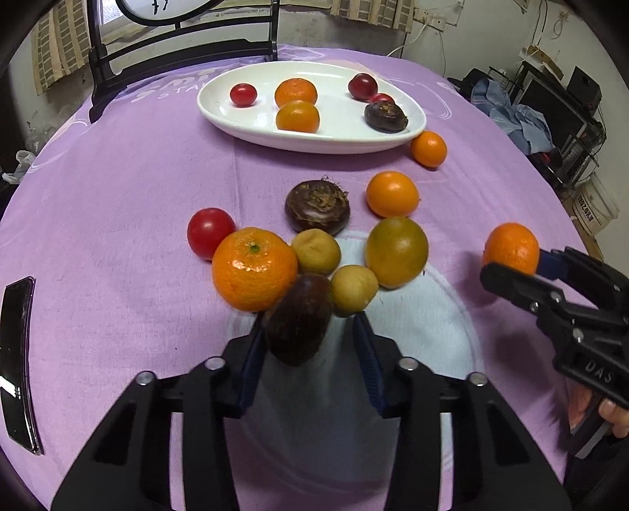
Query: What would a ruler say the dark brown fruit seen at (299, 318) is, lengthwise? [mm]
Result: 41
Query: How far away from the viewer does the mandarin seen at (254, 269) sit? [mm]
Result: 106
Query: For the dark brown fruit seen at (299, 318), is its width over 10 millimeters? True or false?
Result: True.
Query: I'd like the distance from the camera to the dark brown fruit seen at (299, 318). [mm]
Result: 91
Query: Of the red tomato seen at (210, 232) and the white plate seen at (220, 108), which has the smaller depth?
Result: red tomato
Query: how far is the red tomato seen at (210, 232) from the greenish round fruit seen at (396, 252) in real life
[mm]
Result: 99
